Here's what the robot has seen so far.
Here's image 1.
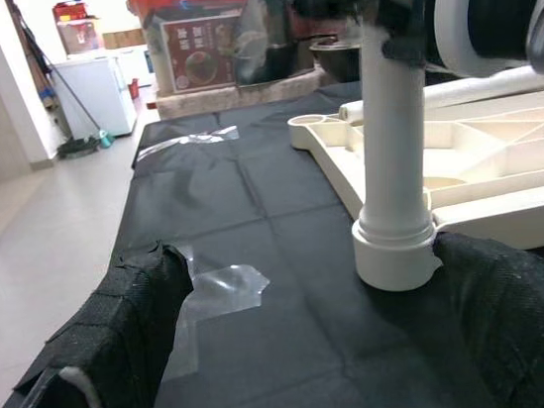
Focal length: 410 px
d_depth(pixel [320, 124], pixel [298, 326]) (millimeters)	258
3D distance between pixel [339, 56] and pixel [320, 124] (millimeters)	519
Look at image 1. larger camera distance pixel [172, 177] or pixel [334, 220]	pixel [172, 177]
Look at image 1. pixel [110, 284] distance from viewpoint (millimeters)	78
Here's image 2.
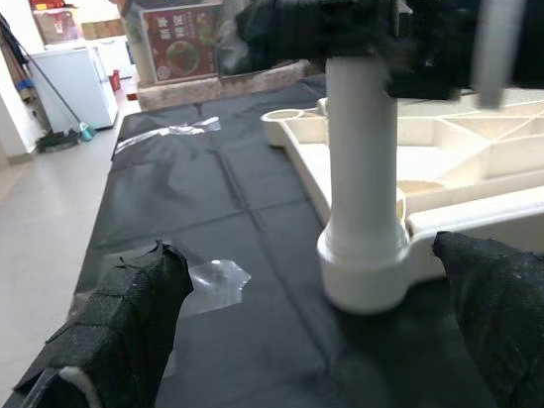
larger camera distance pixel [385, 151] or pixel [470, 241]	pixel [385, 151]
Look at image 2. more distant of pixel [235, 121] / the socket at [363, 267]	pixel [235, 121]
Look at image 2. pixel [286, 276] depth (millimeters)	283
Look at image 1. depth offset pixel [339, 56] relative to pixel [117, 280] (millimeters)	876
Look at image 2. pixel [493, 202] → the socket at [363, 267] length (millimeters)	106
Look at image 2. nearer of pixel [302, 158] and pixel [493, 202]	pixel [493, 202]
